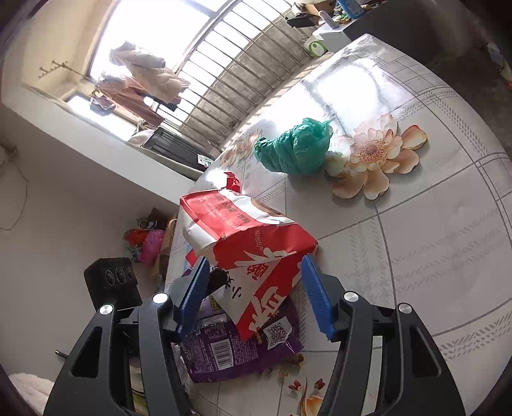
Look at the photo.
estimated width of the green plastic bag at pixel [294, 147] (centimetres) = 5.5
